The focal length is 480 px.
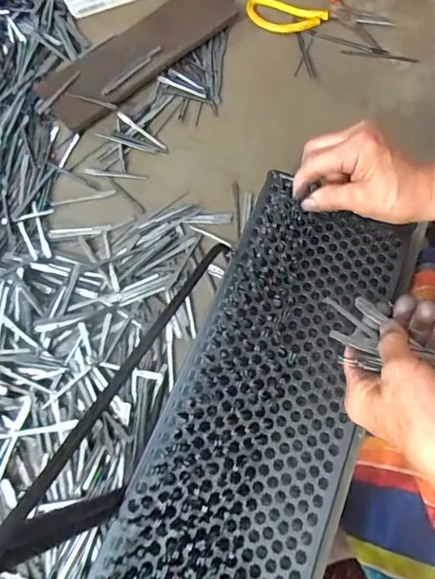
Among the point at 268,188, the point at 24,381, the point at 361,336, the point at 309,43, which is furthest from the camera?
the point at 309,43

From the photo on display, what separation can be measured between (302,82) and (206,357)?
13.71 inches

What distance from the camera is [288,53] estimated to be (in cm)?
55.3

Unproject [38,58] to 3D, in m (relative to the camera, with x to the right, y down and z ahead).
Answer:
(-0.220, -0.292, 0.599)

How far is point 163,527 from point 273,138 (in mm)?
381

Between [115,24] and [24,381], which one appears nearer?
[24,381]

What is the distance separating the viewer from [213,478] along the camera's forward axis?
0.387 meters

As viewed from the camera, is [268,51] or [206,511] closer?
[206,511]

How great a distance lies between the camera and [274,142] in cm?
53.1

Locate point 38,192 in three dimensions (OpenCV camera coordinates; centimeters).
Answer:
(-18.9, -11.0, 54.6)

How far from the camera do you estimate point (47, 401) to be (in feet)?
1.583

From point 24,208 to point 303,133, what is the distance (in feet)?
1.030

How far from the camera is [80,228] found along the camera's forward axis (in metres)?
0.532

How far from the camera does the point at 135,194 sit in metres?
0.539

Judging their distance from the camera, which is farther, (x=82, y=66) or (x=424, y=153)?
(x=82, y=66)

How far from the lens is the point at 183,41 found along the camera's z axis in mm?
573

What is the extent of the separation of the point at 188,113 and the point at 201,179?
0.088 m

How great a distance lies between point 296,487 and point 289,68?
0.448 m

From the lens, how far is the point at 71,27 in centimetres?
60.8

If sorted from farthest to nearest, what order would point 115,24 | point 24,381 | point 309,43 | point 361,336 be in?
1. point 115,24
2. point 309,43
3. point 24,381
4. point 361,336

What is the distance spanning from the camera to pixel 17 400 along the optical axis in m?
0.487

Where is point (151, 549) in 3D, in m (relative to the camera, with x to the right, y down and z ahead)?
(-0.040, 0.174, 0.384)

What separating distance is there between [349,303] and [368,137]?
14.3 centimetres
